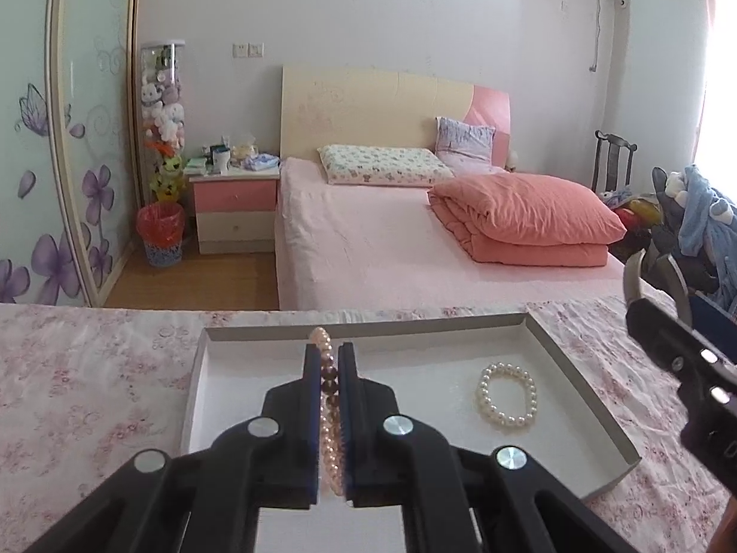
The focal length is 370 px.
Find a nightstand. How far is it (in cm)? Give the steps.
Pixel: (235, 205)
Opposite edges: (234, 167), (237, 252)
Apparent size = √((237 − 234)² + (252 − 167)²) = 85 px
Real size ≈ 45.6 cm
Depth = focal length × real size / apparent size = 370 × 45.6 / 85 = 198.5 cm
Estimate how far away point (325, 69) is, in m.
1.852
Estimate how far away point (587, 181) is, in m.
2.473
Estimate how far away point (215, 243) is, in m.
1.922
